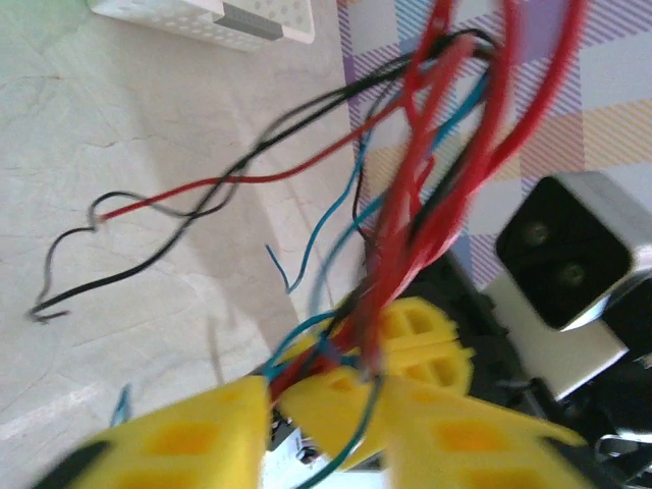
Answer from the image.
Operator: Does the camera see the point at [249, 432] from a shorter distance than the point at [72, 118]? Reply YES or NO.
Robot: YES
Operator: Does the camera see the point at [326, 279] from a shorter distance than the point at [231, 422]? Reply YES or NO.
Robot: NO
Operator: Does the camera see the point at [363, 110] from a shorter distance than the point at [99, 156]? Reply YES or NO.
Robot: NO
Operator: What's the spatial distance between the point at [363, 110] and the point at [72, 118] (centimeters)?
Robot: 55.6
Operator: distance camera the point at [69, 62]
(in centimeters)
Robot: 28.1
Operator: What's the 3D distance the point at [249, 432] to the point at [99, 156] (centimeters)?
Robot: 29.4
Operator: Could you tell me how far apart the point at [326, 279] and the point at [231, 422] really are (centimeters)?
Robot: 51.4
